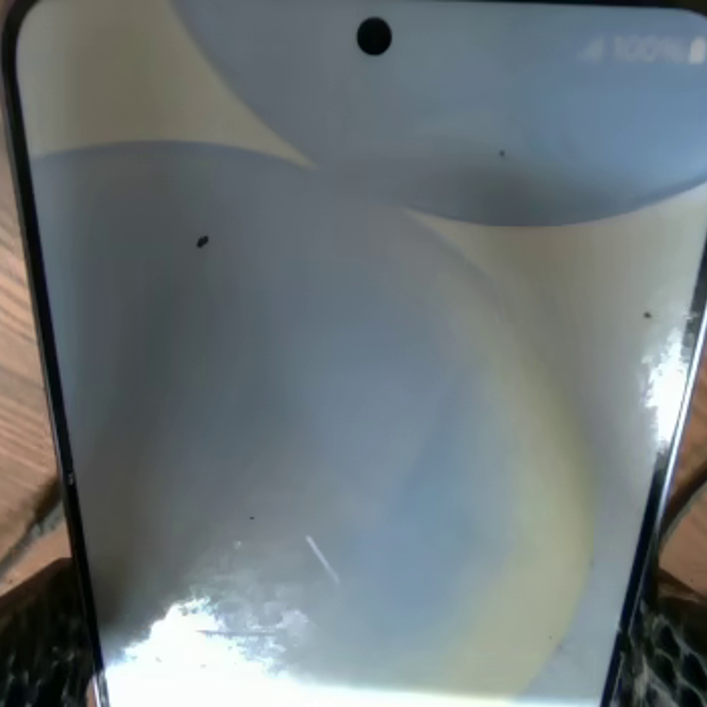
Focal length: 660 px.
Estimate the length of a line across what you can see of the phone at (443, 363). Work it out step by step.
Real size ≈ 7.3 cm
Opposite edges: (43, 363), (695, 363)
Size in the image = 695 − 43 = 652 px
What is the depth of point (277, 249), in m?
0.069
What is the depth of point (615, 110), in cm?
6.4
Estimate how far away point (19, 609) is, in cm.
7.5
